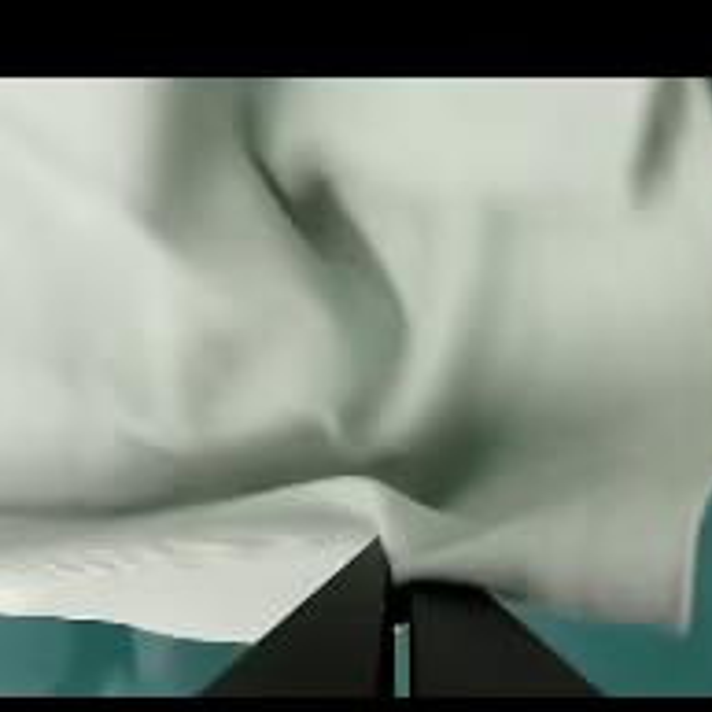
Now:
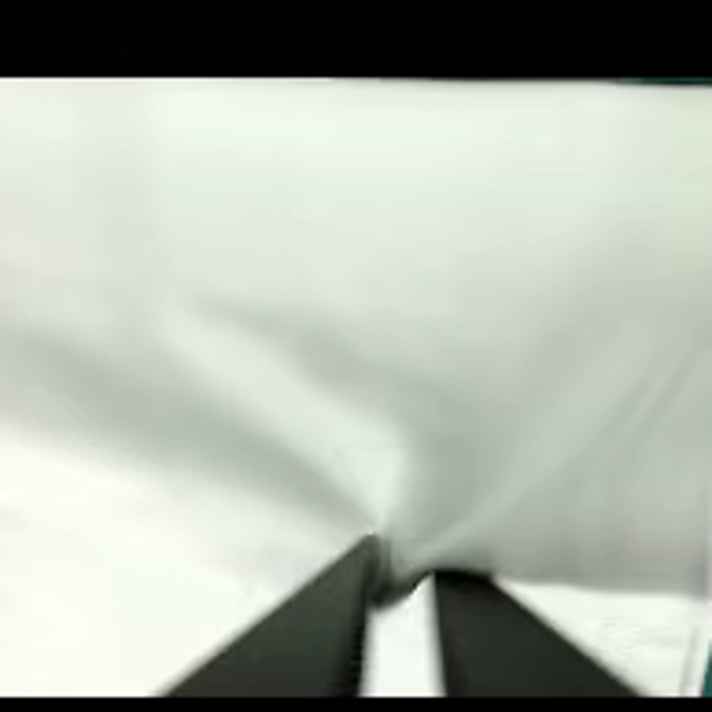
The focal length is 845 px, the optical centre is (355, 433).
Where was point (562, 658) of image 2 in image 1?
on the gripper
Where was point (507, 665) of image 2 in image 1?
on the gripper
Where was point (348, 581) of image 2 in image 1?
on the gripper
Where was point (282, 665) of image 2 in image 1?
on the gripper
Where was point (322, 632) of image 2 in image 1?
on the gripper
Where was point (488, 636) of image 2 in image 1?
on the gripper
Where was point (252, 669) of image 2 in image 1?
on the gripper
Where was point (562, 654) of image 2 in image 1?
on the gripper
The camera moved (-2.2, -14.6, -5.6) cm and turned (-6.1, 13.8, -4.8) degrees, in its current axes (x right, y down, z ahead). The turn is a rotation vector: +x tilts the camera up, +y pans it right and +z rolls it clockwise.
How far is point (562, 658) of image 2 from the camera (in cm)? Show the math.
Same point in image 1: it moves with the camera, so can't triangulate
Depth by eye ≈ 11.1 cm
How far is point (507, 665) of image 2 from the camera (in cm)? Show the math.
Same point in image 1: it moves with the camera, so can't triangulate
Depth by eye ≈ 11.0 cm
